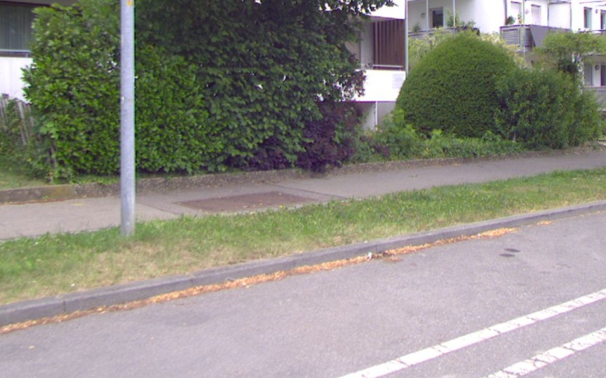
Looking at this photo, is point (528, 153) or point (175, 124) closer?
point (175, 124)

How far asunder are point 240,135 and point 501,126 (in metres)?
7.50

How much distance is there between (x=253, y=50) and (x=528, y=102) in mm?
7453

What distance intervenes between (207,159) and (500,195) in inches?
168

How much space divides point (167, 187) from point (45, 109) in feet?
6.30

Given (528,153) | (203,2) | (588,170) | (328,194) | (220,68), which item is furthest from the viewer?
(528,153)

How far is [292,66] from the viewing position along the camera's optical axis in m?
11.1

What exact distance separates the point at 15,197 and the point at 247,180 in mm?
3410

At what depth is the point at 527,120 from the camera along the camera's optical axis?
1533 centimetres

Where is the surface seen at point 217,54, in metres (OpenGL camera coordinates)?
(-1.26, 1.92, -10.21)

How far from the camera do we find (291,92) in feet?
36.7

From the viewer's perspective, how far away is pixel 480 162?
13694mm

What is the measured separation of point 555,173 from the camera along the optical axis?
38.8 ft

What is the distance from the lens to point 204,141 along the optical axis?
1032cm

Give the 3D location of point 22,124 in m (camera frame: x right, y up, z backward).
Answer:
(-4.09, 0.92, -10.23)

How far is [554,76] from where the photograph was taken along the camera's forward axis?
15547 millimetres

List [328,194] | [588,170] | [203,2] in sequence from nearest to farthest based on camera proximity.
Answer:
[328,194] → [203,2] → [588,170]

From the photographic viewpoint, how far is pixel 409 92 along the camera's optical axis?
16954mm

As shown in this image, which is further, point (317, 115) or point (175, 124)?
point (317, 115)

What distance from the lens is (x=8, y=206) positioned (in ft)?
27.5

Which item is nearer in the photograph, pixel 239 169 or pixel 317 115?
pixel 239 169

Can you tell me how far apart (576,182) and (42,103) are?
798 centimetres

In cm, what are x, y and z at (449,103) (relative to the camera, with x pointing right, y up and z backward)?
(342, 191, -1604)
